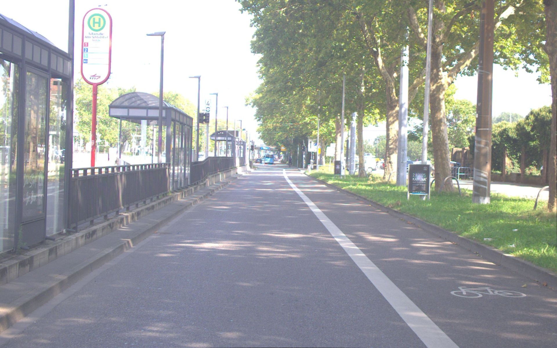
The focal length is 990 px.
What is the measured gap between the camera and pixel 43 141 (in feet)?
39.7

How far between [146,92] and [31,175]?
1781 cm

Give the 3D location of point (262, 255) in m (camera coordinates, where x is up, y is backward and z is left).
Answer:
(-1.29, -15.21, 0.21)

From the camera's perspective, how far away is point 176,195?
1120 inches

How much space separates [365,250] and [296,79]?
51.6 meters

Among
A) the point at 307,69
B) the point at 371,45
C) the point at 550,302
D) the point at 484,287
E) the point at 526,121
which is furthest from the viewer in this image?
the point at 307,69

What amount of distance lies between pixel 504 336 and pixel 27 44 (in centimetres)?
618

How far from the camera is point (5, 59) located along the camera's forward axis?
11.4m

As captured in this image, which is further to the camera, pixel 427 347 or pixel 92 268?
pixel 92 268

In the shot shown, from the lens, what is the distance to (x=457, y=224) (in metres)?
19.4

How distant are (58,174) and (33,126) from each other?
156cm

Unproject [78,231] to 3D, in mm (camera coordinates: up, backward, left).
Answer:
(-875, -14305, 2847)

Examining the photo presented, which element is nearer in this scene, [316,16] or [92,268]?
[92,268]

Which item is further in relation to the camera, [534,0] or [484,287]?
[534,0]

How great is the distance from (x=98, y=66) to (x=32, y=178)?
264 inches

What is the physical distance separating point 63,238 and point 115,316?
4.69m

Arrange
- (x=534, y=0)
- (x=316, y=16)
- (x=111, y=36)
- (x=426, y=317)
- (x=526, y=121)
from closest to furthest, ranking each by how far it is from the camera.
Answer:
(x=426, y=317) → (x=111, y=36) → (x=534, y=0) → (x=316, y=16) → (x=526, y=121)

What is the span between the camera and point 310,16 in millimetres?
40059

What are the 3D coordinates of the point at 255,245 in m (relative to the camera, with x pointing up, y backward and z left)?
(-1.27, -16.85, 0.36)

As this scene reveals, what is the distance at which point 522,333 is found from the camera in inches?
338

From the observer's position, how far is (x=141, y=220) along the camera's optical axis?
789 inches

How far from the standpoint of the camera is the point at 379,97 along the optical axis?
7102 cm

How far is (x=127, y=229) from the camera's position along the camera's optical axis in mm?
18099
